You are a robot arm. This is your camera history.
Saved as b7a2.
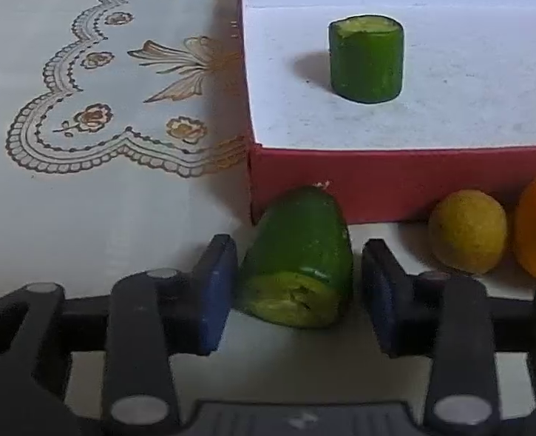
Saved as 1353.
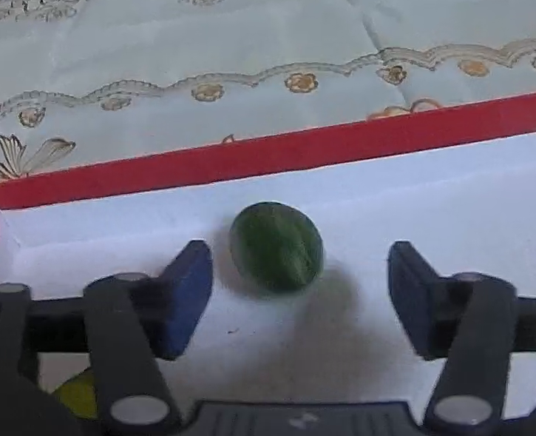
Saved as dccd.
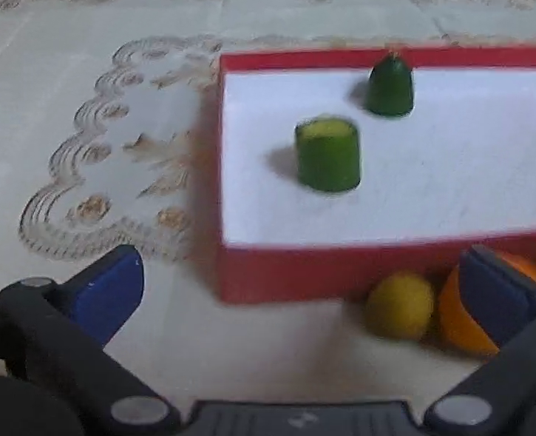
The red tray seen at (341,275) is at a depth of 210 millimetres.
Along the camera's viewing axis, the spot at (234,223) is 262 millimetres out.
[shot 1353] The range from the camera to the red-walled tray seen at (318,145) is 213 millimetres.
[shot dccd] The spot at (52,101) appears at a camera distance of 369 millimetres.
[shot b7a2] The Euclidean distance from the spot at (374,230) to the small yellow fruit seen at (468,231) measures 34 millimetres.
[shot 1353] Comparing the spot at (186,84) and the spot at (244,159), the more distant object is the spot at (186,84).
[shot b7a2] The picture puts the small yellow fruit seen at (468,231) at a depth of 157 millimetres.
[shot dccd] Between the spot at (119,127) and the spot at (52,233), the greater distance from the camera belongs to the spot at (119,127).
